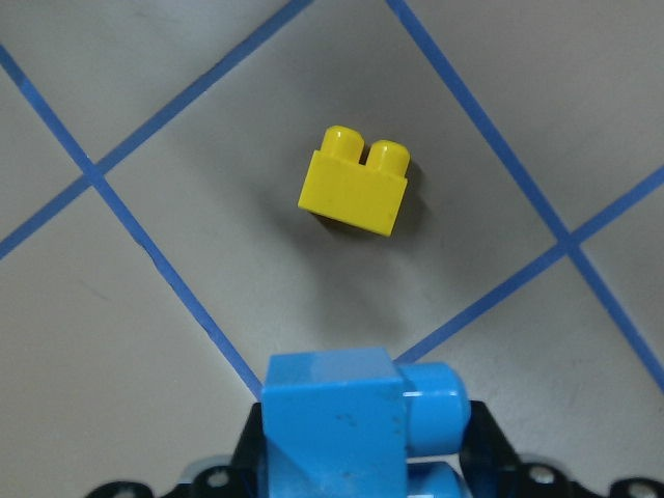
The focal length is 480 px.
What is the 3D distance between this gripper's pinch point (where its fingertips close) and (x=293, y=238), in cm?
19.9

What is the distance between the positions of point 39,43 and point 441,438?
369 mm

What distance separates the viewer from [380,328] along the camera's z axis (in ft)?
1.140

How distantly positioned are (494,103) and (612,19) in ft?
0.307

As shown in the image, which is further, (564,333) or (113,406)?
(113,406)

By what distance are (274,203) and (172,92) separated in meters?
0.105

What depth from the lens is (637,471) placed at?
347 mm

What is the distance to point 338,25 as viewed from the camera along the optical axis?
1.072 feet

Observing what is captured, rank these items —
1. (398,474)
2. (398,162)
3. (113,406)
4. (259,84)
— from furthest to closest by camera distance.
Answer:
1. (113,406)
2. (259,84)
3. (398,162)
4. (398,474)

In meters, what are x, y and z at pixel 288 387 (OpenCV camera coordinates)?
(-0.012, 0.036, 0.128)

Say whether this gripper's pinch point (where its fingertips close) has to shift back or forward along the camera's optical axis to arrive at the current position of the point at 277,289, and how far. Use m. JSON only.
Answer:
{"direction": "forward", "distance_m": 0.187}

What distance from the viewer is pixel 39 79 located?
339 mm

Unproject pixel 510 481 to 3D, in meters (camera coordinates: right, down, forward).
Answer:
(0.041, 0.054, 0.112)

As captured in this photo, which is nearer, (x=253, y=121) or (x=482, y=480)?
(x=482, y=480)

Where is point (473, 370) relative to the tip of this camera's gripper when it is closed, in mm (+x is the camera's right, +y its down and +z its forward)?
(87, 29, 186)

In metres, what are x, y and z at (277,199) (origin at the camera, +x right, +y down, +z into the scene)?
(-0.040, -0.036, 0.341)

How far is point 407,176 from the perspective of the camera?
1.100 ft

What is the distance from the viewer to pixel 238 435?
36.1cm

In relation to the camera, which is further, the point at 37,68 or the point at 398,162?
the point at 37,68

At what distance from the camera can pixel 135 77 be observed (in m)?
0.336

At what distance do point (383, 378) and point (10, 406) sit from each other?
36.3 centimetres

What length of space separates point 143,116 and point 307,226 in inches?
5.46

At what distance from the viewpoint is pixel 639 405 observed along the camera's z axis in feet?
1.122

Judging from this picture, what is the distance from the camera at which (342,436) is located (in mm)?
128

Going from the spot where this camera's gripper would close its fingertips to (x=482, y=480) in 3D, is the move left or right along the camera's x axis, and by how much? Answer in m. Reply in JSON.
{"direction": "right", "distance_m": 0.028}

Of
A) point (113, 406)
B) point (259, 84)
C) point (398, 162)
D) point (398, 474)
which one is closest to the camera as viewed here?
point (398, 474)

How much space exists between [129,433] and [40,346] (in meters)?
0.093
